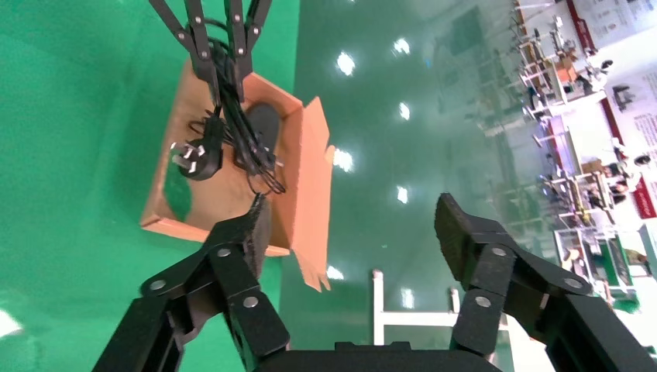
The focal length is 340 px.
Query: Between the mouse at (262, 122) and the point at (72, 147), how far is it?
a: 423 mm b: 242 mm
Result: b: 242 mm
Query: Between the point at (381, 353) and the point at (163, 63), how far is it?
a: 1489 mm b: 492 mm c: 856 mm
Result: b: 492 mm
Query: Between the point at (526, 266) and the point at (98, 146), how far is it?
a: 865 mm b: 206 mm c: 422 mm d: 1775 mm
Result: c: 422 mm
